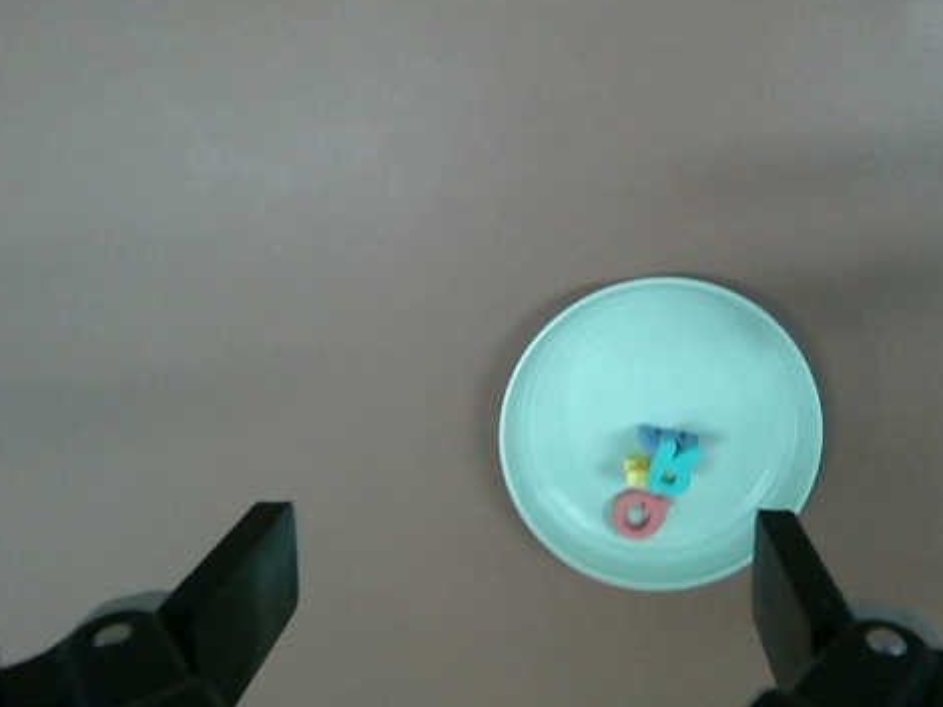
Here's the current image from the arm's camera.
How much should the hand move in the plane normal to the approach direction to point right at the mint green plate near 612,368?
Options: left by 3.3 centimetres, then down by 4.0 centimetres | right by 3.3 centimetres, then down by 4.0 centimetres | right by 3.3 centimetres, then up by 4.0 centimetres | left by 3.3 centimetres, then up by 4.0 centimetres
right by 3.3 centimetres, then down by 4.0 centimetres
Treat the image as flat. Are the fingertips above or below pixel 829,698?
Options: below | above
above
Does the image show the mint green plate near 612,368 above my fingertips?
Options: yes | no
yes
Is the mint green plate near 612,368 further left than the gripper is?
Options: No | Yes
No
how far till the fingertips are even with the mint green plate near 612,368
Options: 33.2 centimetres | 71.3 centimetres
33.2 centimetres
